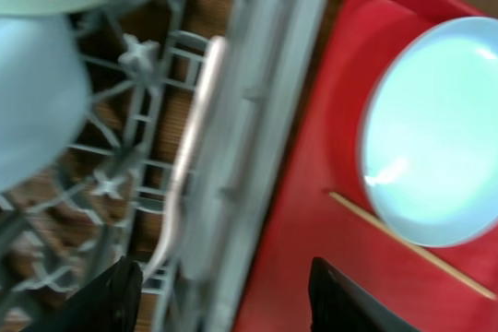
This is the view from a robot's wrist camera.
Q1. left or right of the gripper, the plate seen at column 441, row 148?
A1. Right.

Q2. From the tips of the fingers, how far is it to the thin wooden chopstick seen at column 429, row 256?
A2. 28.4 centimetres in a straight line.

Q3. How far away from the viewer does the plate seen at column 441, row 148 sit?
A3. It's 26.3 centimetres away.

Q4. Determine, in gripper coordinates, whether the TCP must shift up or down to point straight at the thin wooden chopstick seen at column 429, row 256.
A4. The gripper should go down.

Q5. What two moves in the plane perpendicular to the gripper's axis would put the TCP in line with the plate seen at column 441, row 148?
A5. Shift 19.2 centimetres to the right and 2.9 centimetres down.

